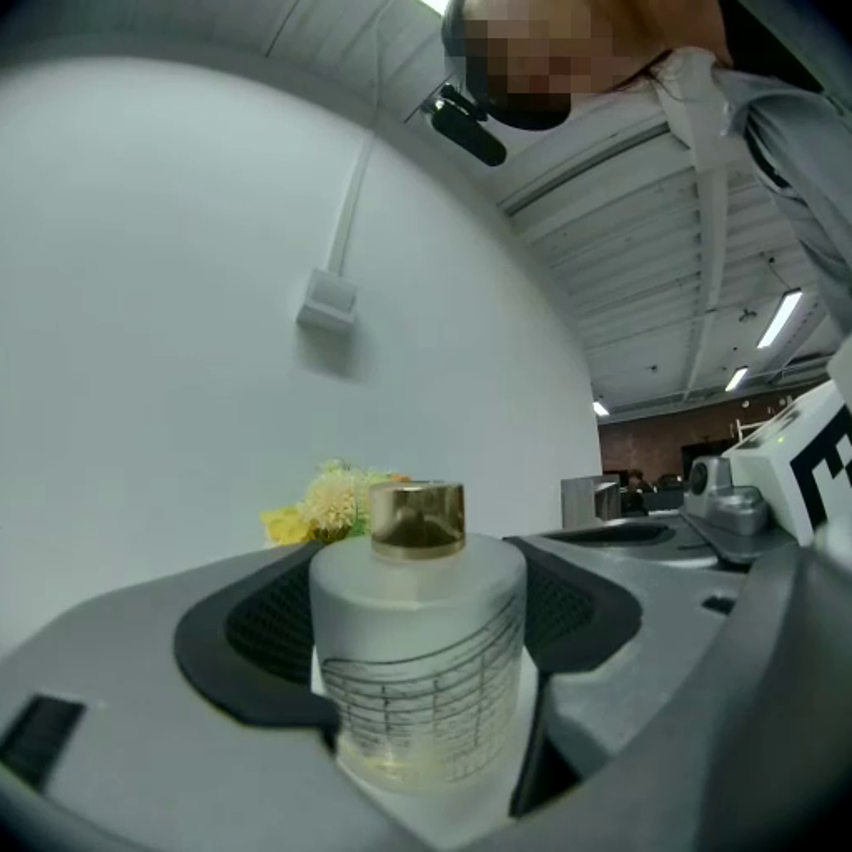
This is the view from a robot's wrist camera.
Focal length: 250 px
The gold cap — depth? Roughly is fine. 9 cm.
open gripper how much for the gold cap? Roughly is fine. 4 cm.
